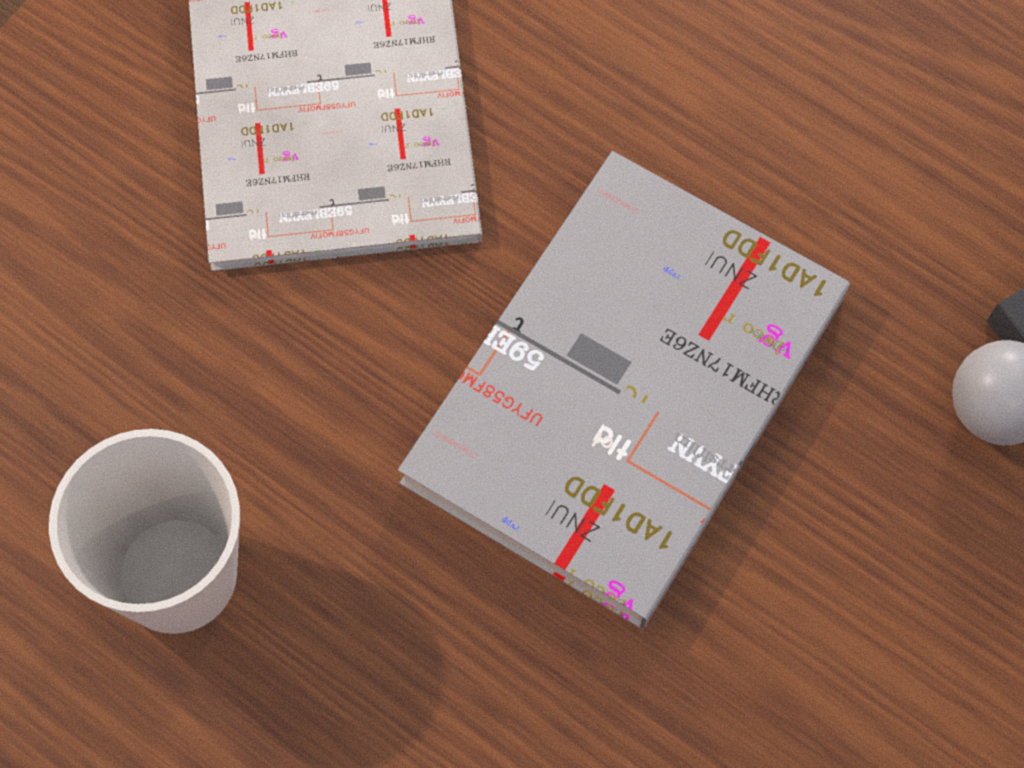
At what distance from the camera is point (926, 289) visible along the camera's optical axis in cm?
90.7

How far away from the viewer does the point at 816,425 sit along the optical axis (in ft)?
2.895

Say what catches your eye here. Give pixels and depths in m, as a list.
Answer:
- cup (149,529): 0.857 m
- book (624,387): 0.866 m

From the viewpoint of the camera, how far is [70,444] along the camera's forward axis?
87.5 cm

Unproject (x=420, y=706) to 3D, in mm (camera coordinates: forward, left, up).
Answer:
(835, 39, -139)

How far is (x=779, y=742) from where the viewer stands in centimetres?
83.2

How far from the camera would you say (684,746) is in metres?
0.831

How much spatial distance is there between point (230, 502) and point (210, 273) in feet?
0.531

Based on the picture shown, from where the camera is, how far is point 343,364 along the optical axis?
2.919 ft

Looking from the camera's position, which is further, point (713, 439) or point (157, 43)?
point (157, 43)

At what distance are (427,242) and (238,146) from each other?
0.331 ft

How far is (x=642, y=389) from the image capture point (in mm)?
866

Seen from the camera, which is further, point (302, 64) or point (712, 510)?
point (302, 64)

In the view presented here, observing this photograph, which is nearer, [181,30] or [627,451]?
[627,451]

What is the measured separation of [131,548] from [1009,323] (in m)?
0.406

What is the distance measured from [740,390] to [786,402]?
0.031 metres

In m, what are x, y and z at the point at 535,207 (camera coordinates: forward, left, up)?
(0.919, -0.011, 0.083)

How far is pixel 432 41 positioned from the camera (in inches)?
36.94
